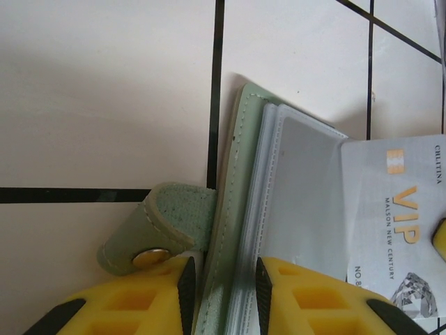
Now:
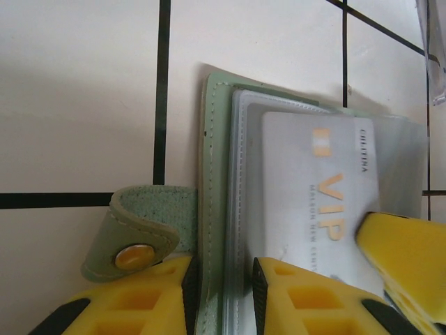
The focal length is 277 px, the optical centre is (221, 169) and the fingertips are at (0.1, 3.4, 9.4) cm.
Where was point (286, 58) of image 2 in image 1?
[319, 67]
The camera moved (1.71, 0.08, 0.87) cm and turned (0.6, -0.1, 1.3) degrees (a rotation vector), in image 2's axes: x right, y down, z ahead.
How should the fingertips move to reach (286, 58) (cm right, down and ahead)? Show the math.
Same point in image 1: (319, 67)
Lens distortion: small
Without the rotation = (319, 67) rotated by (-0.6, 0.1, -1.3) degrees = (317, 68)
Shift in x = 317 - 286 = 31 px
Pixels from centre = 317 - 221 = 96 px
Depth = (focal length * move right - pixels from centre * move ahead) / shift = (277 * 1.71 - 96 * 0.87) / 31 = (473.67 - 83.52) / 31 = 390.15 / 31 = 12.6 cm
Right of the camera = (x - centre x) * depth / focal length = (286 - 221) * 12.6 / 277 = 3.0 cm
Down from the camera = (y - centre y) * depth / focal length = (58 - 169) * 12.6 / 277 = -5.0 cm
From the fingertips = (right, down, depth) - fingertips = (3.0, -5.0, 12.6) - (0.1, 3.4, 9.4) = (2.9, -8.4, 3.2) cm
Between the fingers? no
